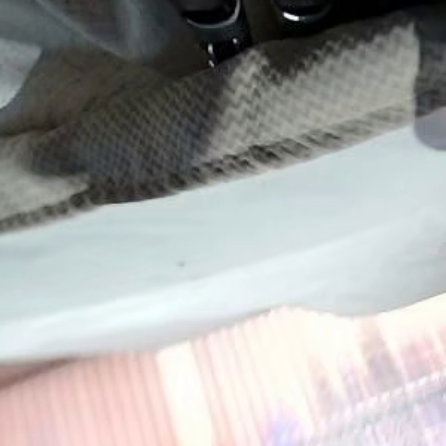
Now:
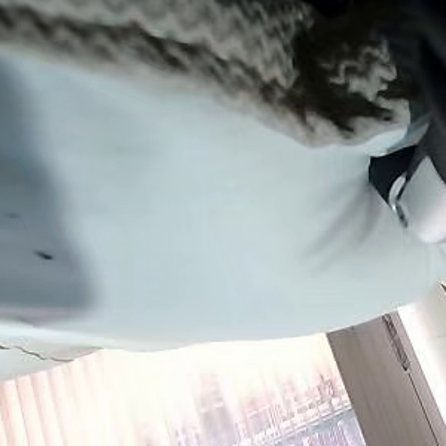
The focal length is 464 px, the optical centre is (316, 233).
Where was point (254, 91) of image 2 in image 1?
moved
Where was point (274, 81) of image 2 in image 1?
moved
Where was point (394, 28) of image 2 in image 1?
moved
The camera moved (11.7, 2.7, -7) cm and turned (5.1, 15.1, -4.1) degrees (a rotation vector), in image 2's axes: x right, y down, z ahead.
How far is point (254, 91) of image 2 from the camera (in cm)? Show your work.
Same point in image 1: it moved, so can't triangulate
Depth by eye ≈ 8.6 cm
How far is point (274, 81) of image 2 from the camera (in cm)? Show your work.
Same point in image 1: it moved, so can't triangulate
Depth by eye ≈ 8.7 cm
